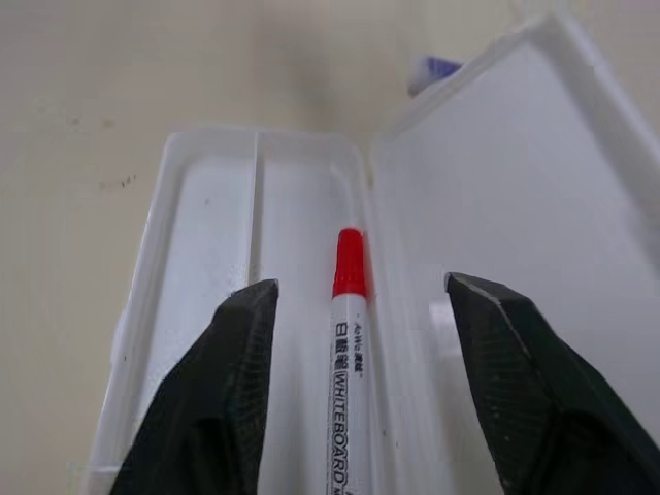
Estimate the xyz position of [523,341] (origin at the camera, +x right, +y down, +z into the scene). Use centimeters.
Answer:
(3.3, 1.6, 6.8)

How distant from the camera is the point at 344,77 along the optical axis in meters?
0.256

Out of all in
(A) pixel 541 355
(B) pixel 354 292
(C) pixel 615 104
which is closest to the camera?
(A) pixel 541 355

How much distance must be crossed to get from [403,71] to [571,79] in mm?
160

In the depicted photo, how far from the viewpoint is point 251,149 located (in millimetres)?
205

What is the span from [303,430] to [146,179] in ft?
0.419

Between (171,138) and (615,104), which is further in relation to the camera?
(171,138)

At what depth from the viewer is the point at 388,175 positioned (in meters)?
0.194

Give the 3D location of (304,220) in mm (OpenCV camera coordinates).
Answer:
(-9, -12, 188)

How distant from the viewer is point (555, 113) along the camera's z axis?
0.417ft

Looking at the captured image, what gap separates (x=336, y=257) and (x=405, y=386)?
0.060 m

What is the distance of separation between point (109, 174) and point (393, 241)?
0.131 metres

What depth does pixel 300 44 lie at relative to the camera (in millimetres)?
267

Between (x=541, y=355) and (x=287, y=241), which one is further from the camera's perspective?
(x=287, y=241)

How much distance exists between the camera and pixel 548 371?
63 mm

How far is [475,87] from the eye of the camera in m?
0.162

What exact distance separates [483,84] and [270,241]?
0.107 metres

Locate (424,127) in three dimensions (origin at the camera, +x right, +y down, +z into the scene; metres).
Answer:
(0.045, -0.054, 0.183)

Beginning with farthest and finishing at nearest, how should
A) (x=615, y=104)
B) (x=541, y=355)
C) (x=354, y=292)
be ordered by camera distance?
(x=354, y=292)
(x=615, y=104)
(x=541, y=355)

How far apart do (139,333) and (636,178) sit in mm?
161

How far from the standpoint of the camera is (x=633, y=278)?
9.2 cm

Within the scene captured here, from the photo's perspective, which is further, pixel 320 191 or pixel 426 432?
pixel 320 191

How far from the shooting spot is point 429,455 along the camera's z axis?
0.453 ft
